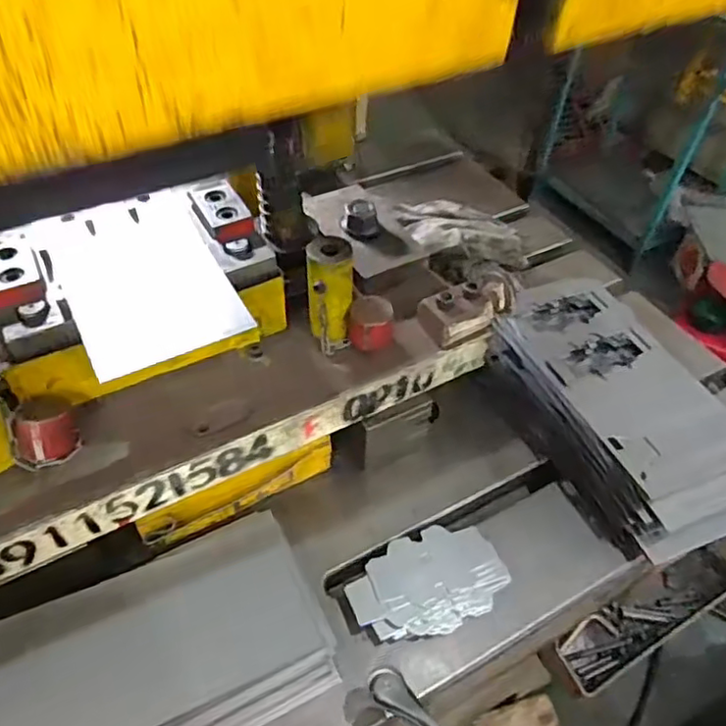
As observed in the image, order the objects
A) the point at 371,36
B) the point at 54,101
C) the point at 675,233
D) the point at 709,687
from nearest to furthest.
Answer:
1. the point at 54,101
2. the point at 371,36
3. the point at 709,687
4. the point at 675,233

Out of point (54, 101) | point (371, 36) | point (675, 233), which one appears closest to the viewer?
point (54, 101)

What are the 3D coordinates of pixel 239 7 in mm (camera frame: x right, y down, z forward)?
(-34, -98, 171)

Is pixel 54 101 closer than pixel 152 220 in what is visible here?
Yes

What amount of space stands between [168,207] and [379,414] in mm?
279

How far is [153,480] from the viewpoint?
0.494 m

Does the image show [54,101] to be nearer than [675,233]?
Yes

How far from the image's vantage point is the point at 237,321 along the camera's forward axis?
0.491 m

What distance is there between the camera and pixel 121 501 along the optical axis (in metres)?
0.486

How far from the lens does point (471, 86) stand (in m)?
1.779

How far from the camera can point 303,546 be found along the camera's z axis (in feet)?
1.971

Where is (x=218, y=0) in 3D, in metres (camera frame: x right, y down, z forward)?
(-0.039, -0.098, 0.168)

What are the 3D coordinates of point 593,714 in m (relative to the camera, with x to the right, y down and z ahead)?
(0.537, 0.820, 1.444)

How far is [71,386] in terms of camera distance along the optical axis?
51.8 cm

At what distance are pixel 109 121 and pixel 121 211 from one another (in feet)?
1.430

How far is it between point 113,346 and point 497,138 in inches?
63.83

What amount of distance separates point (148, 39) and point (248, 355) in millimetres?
415

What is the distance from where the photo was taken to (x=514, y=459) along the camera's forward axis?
686 millimetres

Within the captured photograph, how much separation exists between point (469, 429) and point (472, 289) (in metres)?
0.197

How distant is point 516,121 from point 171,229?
1.473 meters

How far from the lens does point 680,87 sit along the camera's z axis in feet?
7.982

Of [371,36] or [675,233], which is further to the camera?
[675,233]

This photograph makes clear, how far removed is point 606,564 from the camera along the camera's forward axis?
1.974ft
